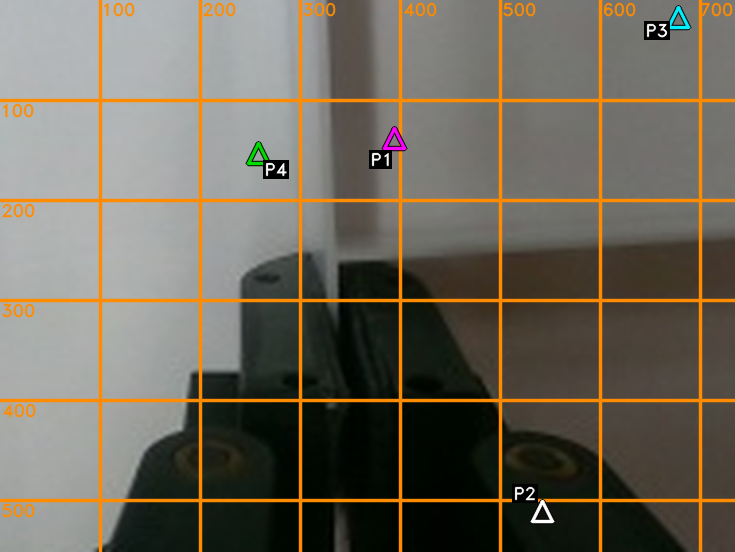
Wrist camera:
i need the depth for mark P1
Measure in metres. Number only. 0.192
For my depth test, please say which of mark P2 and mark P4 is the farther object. mark P4
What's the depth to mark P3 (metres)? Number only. 0.201
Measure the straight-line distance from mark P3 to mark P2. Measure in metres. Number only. 0.160
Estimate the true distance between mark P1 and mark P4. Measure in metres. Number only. 0.031
